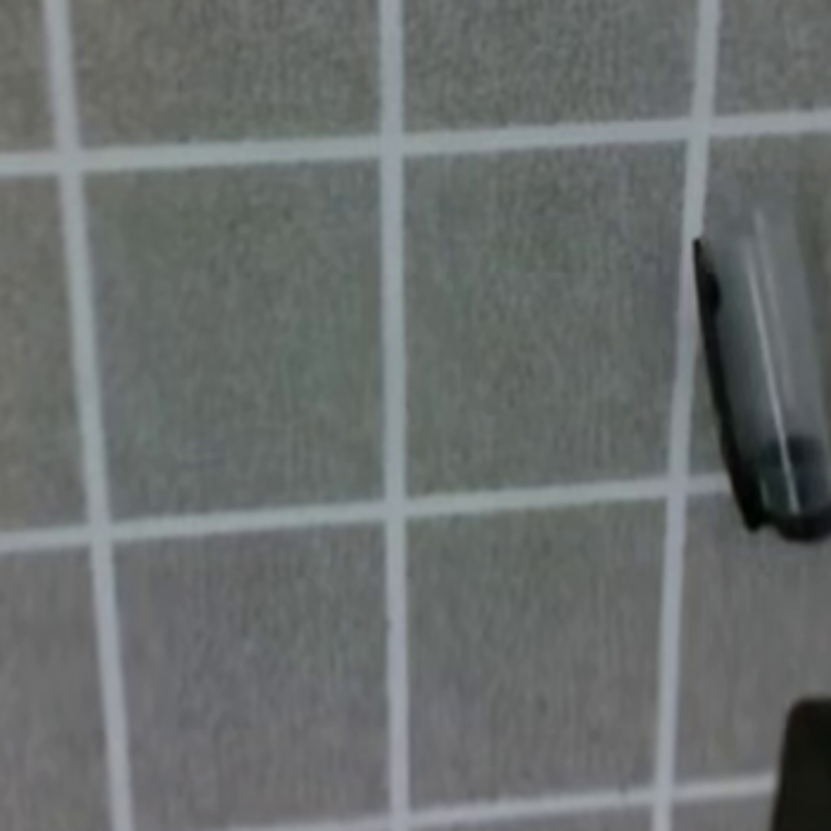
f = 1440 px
- How wide should I open the fingers to get around the cap?
- It measures about 0.6 inches.
- what depth is the cap at
- 7.3 inches, roughly.
- Sanity check: how long is the cap really?
- It's 1.7 inches long.
